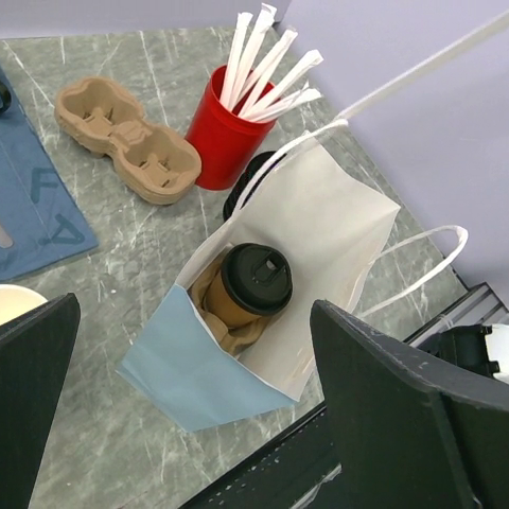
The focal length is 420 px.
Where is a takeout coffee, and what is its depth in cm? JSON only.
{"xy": [251, 286], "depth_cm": 44.6}
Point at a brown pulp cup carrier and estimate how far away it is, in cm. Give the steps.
Position in the image: (99, 113)
Edge pixels: (66, 87), (188, 189)
Size in pixels = √((188 - 66)² + (189 - 87)²) = 159 px
True size ≈ 21.8 cm
Depth = focal length × true size / size in pixels = 420 × 21.8 / 159 = 57.6 cm
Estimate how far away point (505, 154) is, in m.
0.68
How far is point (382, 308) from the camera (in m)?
0.67
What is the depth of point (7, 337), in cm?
10.3
